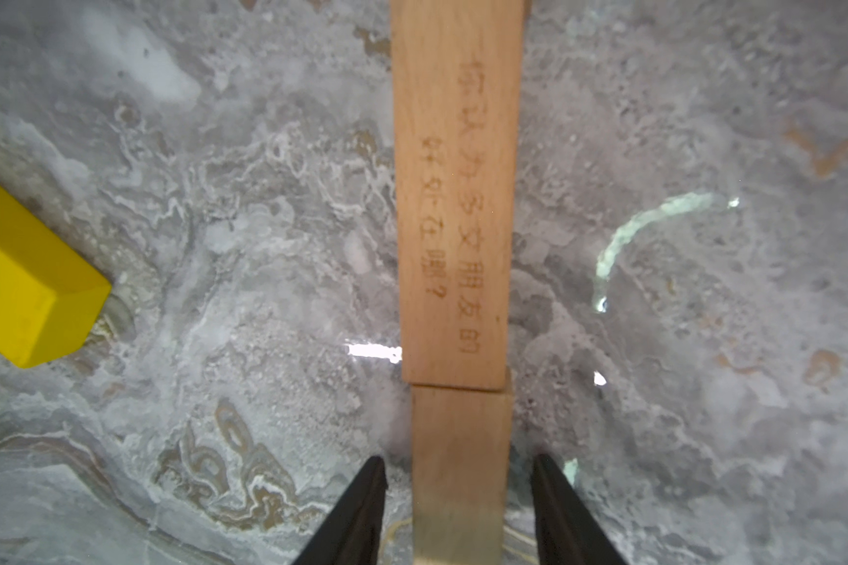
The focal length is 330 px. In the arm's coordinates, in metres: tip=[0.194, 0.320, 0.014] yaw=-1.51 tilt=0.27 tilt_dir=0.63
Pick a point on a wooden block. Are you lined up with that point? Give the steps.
Wooden block: at (456, 39)
Going straight down, the gripper lands at: (456, 475)
Offset right in the picture ≈ 0.001 m
Offset up in the picture ≈ 0.099 m
Picture right, in the arm's axes = (cos(yaw), sin(yaw)) = (cos(-1.51), sin(-1.51)) = (0.061, -0.998)
Picture up, in the arm's axes = (-sin(yaw), cos(yaw)) = (0.998, 0.061)
Move = offset right × picture right + offset up × picture up = 0.001 × (0.061, -0.998) + 0.099 × (0.998, 0.061) = (0.099, 0.005) m
Target = tip + move = (0.194, 0.320) + (0.099, 0.005) = (0.293, 0.325) m
Length of the move = √(0.099² + 0.005²) = 0.099 m
Lined up (within 0.02 m)? 0.099 ≥ 0.02, so no
